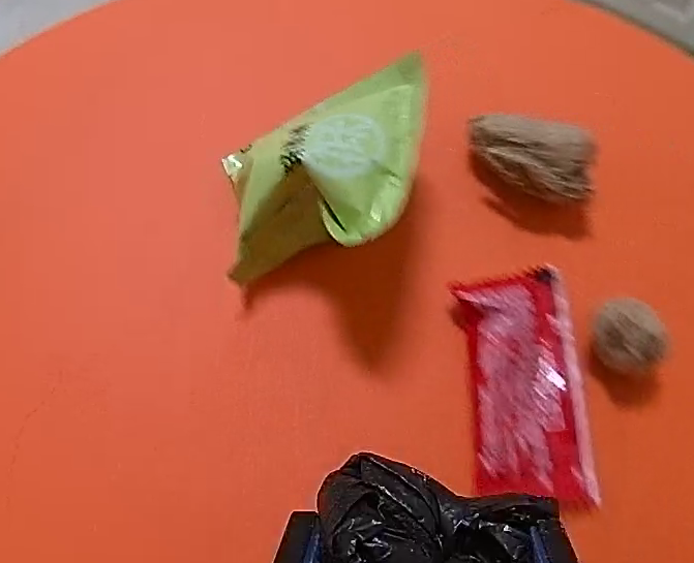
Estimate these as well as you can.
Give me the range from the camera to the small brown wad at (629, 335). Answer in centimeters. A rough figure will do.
Close to 19 centimeters.
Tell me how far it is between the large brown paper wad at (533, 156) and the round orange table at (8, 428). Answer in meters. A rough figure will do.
That's roughly 0.20 meters.
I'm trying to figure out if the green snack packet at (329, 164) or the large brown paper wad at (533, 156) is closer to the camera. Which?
The green snack packet is closer to the camera.
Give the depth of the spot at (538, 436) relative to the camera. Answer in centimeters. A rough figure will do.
I'd say 19 centimeters.
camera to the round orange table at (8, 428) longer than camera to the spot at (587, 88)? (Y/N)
N.
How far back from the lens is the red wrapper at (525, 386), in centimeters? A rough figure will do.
I'd estimate 19 centimeters.
